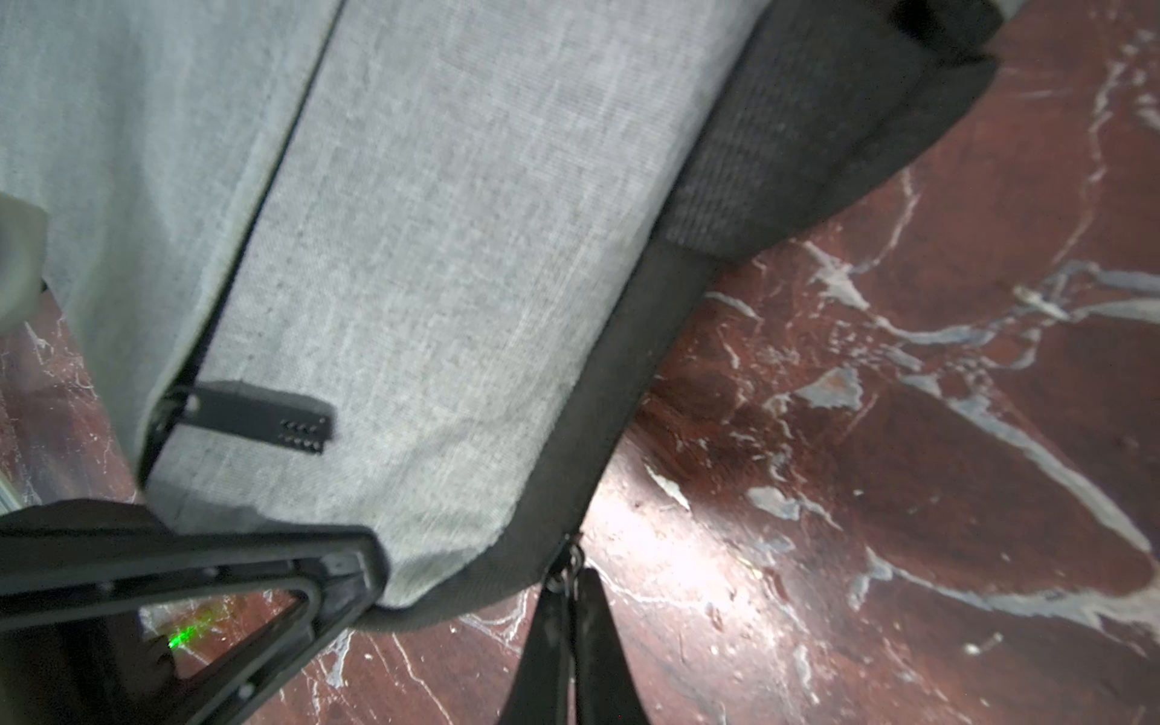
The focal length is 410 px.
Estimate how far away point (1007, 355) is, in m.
0.09
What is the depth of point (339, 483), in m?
0.10
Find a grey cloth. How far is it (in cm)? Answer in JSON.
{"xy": [497, 132], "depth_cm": 7.7}
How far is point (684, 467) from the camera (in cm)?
11.7
